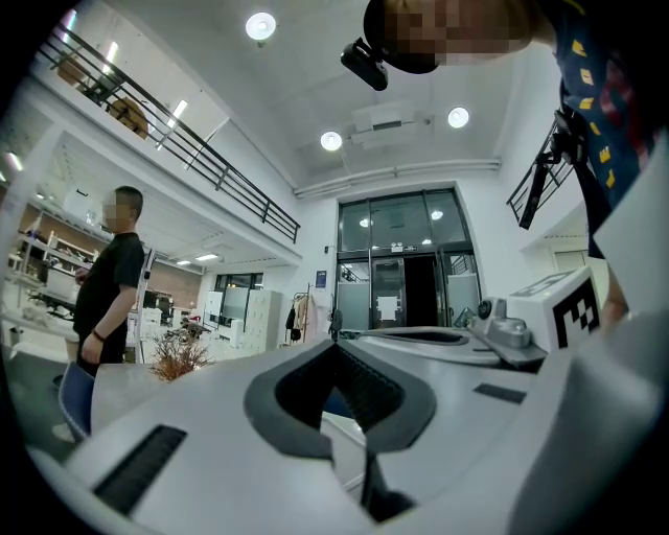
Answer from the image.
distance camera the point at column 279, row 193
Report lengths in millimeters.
The depth is 4075 mm.
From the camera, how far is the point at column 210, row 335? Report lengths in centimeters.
Roughly 377.7 cm.
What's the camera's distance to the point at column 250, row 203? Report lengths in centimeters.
I'd say 306.0 cm.
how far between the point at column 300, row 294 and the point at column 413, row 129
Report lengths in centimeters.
Estimated: 477.1 cm.
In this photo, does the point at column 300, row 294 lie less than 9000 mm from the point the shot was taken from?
Yes.
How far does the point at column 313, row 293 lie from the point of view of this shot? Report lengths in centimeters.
390.5 cm, roughly.
